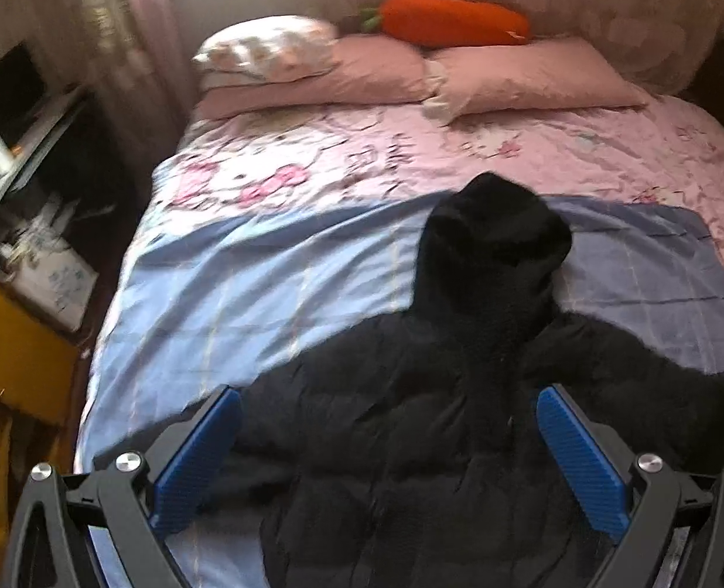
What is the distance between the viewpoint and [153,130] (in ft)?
3.905

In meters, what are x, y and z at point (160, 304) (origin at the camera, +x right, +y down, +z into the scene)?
(-0.391, 0.022, 0.621)

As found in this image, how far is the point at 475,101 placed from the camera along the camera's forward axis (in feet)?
2.489

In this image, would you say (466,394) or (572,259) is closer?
(466,394)

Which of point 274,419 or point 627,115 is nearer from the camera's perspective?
point 274,419

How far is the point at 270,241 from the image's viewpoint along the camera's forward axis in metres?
0.650

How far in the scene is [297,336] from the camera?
558 millimetres

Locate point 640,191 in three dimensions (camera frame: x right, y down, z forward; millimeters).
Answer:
(645, -237, 630)

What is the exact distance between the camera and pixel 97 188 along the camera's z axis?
1.305 metres

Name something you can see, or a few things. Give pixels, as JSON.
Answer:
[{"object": "cluttered worktop", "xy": [7, 170]}, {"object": "yellow cabinet", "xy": [19, 369]}]

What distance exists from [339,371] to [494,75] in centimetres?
80.5

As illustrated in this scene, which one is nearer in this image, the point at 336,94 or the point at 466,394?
the point at 466,394

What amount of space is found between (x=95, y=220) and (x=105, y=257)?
0.231 meters

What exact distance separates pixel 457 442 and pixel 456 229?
0.329 metres

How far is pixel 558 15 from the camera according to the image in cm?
80.4

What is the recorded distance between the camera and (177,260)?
67.2 centimetres

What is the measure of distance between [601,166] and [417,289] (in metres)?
0.582

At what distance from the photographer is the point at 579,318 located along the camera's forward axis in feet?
1.596
